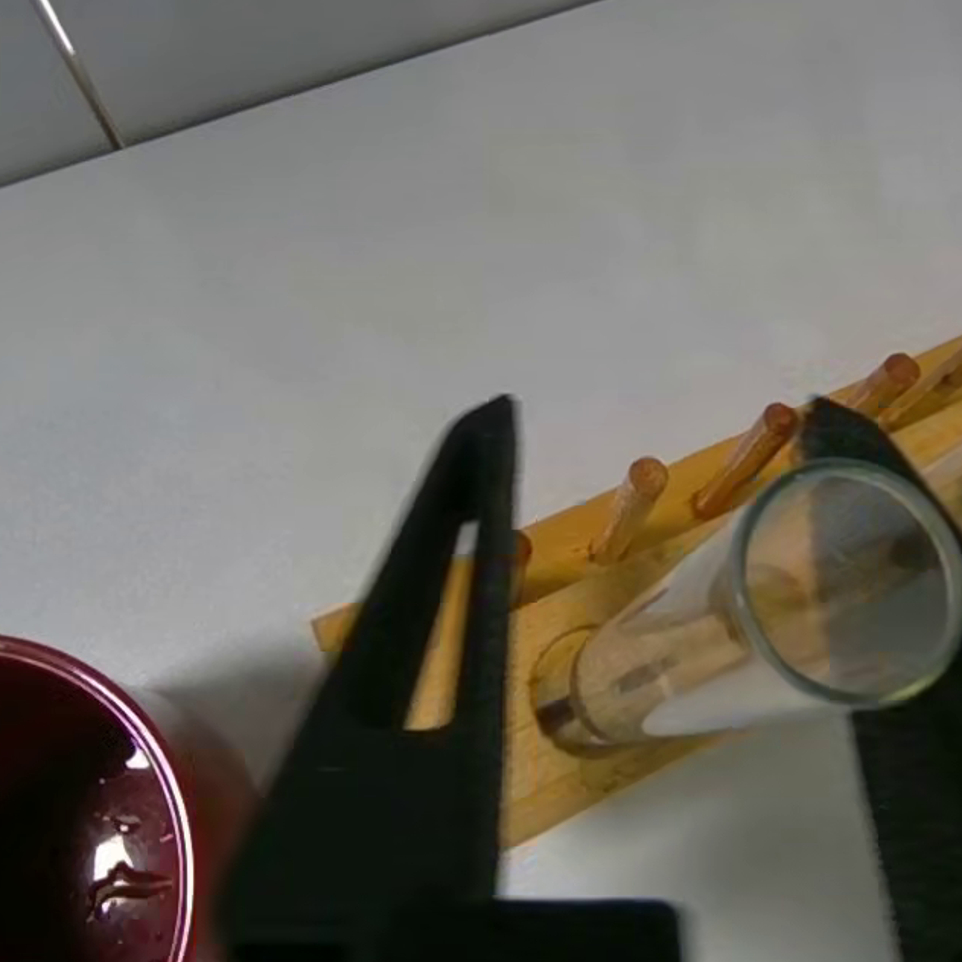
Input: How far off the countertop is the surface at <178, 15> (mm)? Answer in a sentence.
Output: Its height is 42 mm.
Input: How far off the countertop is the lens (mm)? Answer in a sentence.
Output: It's 253 mm up.
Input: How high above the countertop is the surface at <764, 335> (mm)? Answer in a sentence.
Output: It's 0 mm up.
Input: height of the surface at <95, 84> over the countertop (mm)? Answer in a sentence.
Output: Its height is 27 mm.
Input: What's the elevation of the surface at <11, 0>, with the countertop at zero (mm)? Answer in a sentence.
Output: It's 60 mm up.
